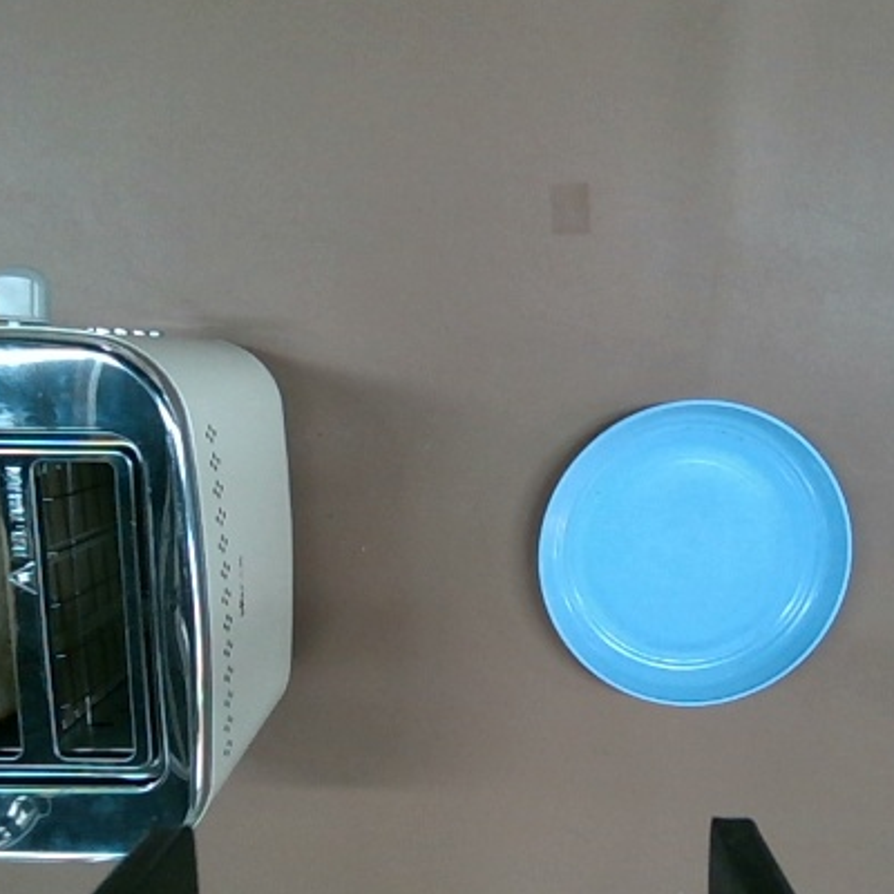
For the toaster to get to the plate seen at [693, 550], it must be dragged across the image to the right.
versus the plate seen at [693, 550], the toaster in camera depth: closer
Gripper direction (vertical, image) to get away from the toaster: down.
